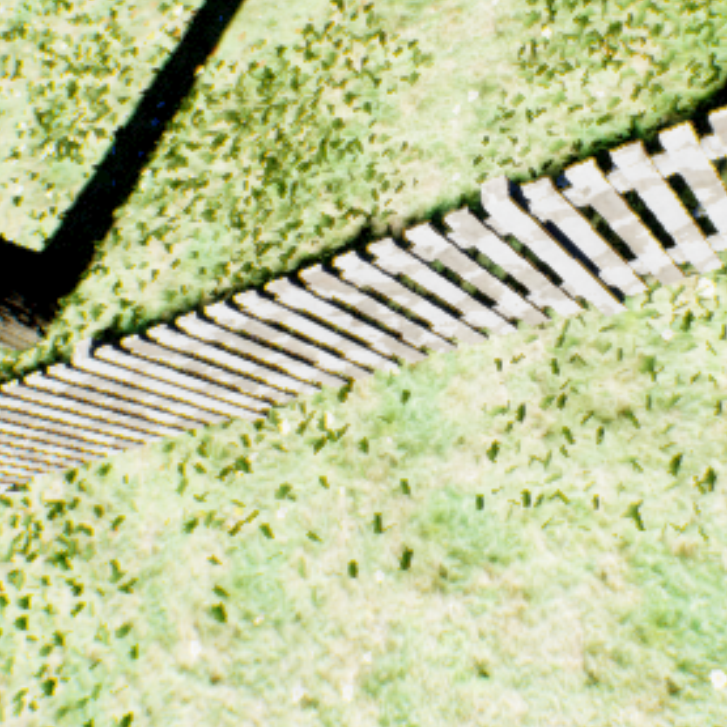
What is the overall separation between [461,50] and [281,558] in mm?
3555

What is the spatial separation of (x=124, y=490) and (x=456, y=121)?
3492 mm

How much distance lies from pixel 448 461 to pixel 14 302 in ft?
13.9

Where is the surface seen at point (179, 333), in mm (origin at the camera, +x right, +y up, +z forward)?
(-902, 182, 4430)

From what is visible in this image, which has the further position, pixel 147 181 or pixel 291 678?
pixel 147 181

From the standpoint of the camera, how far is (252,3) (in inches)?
289

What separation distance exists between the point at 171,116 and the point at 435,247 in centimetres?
466

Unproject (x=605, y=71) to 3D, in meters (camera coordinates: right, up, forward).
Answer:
(1.51, 1.82, 4.86)

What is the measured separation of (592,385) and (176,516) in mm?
3033

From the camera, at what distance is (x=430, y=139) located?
18.3ft

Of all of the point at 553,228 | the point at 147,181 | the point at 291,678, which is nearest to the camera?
the point at 553,228

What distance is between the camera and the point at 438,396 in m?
4.95

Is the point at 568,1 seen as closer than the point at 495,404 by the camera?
No

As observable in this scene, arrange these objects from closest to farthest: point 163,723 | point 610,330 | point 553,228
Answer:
point 553,228, point 610,330, point 163,723

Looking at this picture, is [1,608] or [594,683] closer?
[594,683]

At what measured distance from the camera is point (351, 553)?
16.5ft

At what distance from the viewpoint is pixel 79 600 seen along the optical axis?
6.30 metres

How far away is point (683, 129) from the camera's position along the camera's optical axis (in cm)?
291

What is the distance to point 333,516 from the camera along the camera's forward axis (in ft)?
17.0

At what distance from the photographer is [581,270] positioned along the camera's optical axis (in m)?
3.92

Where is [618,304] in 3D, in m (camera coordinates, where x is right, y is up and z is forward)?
(1.36, 0.32, 4.29)

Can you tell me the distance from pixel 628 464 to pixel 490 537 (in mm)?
847

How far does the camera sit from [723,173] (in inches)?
166
